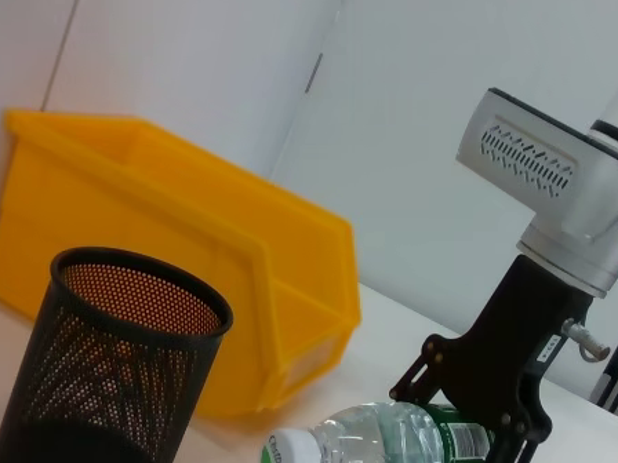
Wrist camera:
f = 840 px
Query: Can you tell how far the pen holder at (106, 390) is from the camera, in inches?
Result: 13.8 in
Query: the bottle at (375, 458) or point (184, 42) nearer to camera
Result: the bottle at (375, 458)
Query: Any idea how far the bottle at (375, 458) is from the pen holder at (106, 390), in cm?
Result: 15.8 cm
